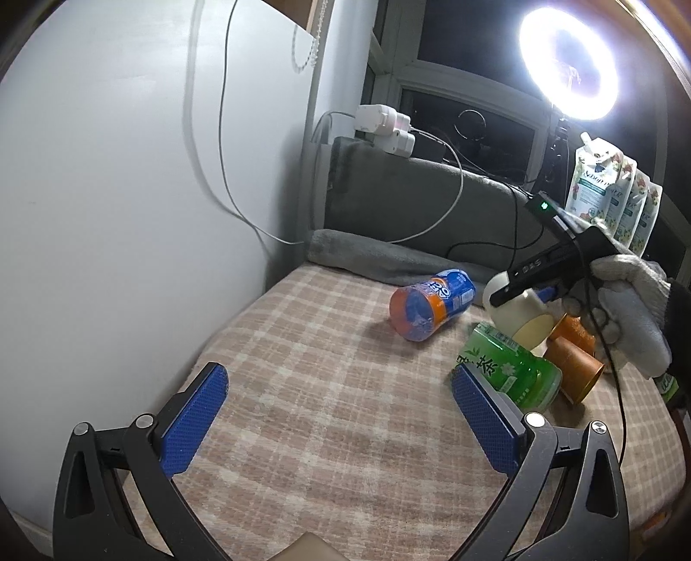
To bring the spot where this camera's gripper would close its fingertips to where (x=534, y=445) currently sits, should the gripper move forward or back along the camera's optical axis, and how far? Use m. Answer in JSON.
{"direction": "back", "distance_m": 0.081}

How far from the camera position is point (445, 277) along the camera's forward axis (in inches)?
12.60

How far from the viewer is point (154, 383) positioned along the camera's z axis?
217 millimetres

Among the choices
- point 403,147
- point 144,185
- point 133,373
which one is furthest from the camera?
point 403,147

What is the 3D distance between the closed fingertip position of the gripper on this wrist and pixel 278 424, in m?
0.11

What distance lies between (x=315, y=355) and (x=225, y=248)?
0.17m

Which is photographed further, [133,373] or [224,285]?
[224,285]

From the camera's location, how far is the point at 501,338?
23.6cm

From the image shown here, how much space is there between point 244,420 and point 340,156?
385mm

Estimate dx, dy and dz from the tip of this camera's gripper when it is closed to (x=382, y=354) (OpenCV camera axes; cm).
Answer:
(4.5, 3.7, 14.6)

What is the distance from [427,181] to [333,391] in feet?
1.08

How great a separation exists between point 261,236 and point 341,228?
14.5 cm

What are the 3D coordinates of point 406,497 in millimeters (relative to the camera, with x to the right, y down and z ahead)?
(47, 153, 144)

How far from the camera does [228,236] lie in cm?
30.1

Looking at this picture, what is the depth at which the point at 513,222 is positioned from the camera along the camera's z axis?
354 millimetres

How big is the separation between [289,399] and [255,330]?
0.10 meters

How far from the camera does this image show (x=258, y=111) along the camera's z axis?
0.26 metres

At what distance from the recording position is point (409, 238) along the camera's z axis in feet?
1.39

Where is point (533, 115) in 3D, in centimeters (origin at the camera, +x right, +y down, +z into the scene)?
(82.1, -73.3, 72.8)

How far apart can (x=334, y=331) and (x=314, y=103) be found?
36.9cm

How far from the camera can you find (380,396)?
227 mm

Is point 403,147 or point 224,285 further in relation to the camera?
point 403,147

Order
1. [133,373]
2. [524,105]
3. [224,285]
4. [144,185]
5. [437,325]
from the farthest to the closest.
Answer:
[524,105]
[224,285]
[437,325]
[133,373]
[144,185]

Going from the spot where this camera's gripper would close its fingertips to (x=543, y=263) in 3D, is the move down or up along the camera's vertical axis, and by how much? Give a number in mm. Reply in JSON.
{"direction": "up", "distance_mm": 58}

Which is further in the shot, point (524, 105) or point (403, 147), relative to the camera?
point (524, 105)

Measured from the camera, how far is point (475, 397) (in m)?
0.08

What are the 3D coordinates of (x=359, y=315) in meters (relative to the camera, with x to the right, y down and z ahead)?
(0.023, 0.035, 0.330)
